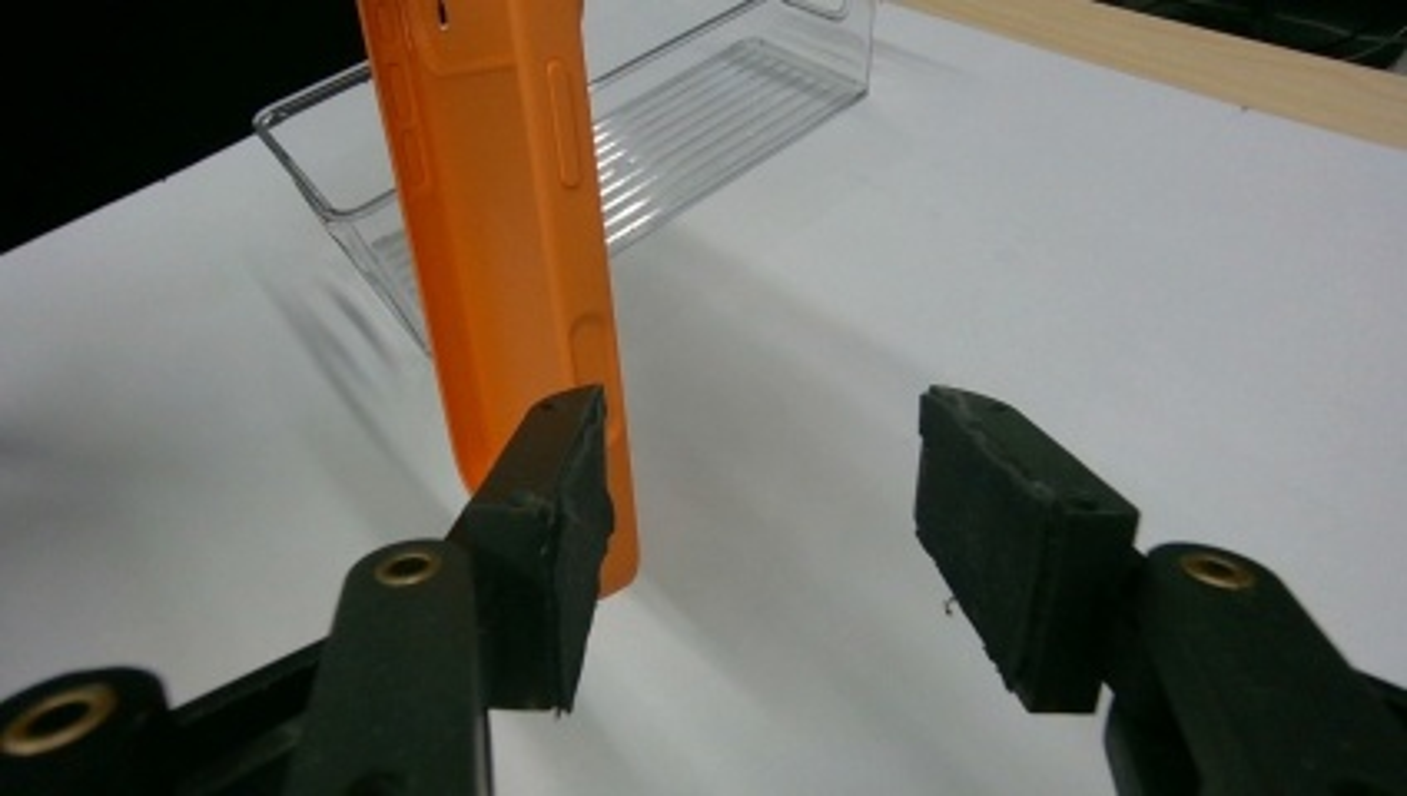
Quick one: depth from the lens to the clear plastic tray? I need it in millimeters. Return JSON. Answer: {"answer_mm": 381}
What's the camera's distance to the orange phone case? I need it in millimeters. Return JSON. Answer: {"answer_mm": 150}
